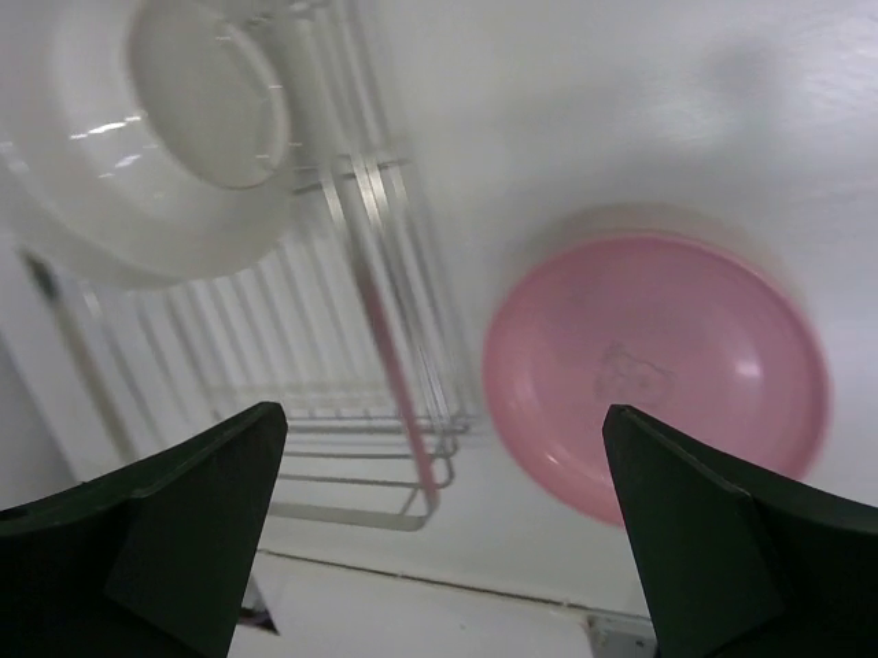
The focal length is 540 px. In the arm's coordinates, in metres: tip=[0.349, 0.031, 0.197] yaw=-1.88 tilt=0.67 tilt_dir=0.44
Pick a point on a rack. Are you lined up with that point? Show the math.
Rack: pixel (336, 329)
Spot straight below the gripper: (604, 257)
Gap right in the image ≈ -0.206 m
Gap up in the image ≈ -0.084 m
Image right, in the arm's axes = (cos(yaw), sin(yaw)) = (cos(-1.88), sin(-1.88)) = (-0.304, -0.953)
Image up, in the arm's axes = (-sin(yaw), cos(yaw)) = (0.953, -0.304)
Move = gap right * image right + gap up * image up = -0.206 * (-0.304, -0.953) + (-0.084) * (0.953, -0.304) = (-0.017, 0.222) m
Target = tip + move = (0.349, 0.031) + (-0.017, 0.222) = (0.332, 0.253) m
Distance to move = sqrt((-0.017)^2 + 0.222^2) = 0.223 m
Lined up (within 0.02 m)? 0.223 >= 0.02, so no
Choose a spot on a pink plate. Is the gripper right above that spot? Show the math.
Pink plate: pixel (656, 322)
Spot straight below the gripper: (604, 257)
Gap right in the image ≈ 0.033 m
Gap up in the image ≈ -0.038 m
Image right, in the arm's axes = (cos(yaw), sin(yaw)) = (cos(-1.88), sin(-1.88)) = (-0.304, -0.953)
Image up, in the arm's axes = (-sin(yaw), cos(yaw)) = (0.953, -0.304)
Move = gap right * image right + gap up * image up = 0.033 * (-0.304, -0.953) + (-0.038) * (0.953, -0.304) = (-0.046, -0.020) m
Target = tip + move = (0.349, 0.031) + (-0.046, -0.020) = (0.303, 0.011) m
Distance to move = sqrt((-0.046)^2 + (-0.020)^2) = 0.050 m
Lined up (within 0.02 m)? 0.050 >= 0.02, so no
